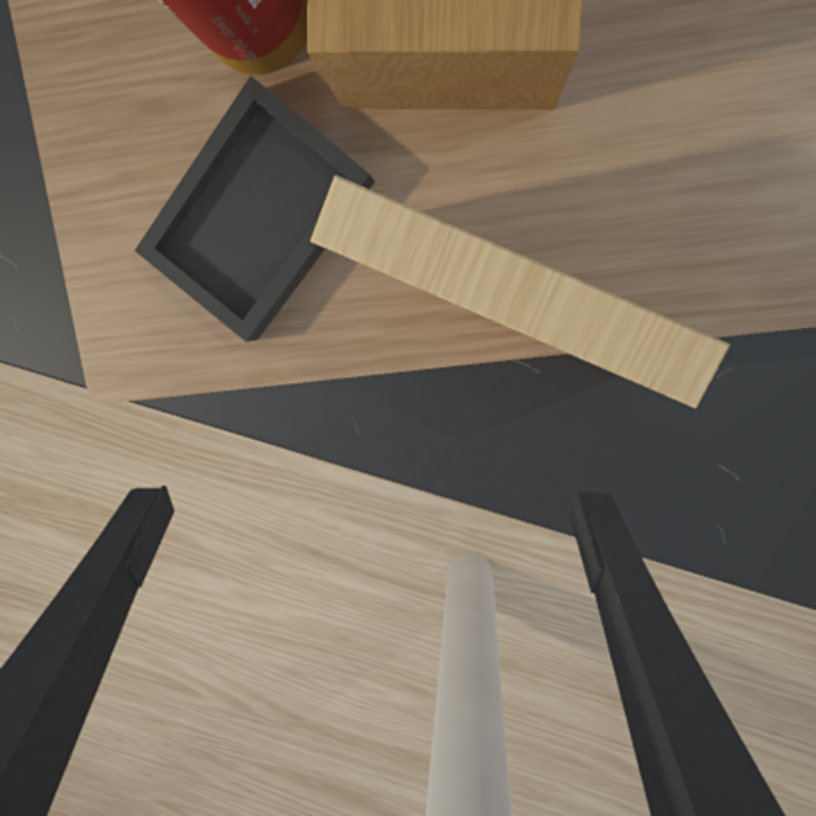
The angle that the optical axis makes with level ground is 79°.
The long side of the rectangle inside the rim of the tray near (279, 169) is 74 mm.
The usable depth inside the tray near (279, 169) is 8 mm.
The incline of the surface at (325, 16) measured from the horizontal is 0°.
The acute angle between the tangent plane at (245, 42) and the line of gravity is 0°.
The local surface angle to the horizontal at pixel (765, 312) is 0°.
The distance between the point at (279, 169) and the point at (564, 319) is 147 mm.
